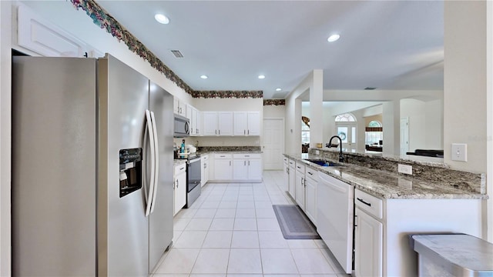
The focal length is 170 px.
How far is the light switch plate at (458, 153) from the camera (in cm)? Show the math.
Edge pixels: (459, 143), (459, 161)
True span ≈ 13.0 cm
Span in the image = 161 - 143 = 18 px
Distance = focal length * true span / span in the image = 170 * 13.0 / 18 = 122.8 cm
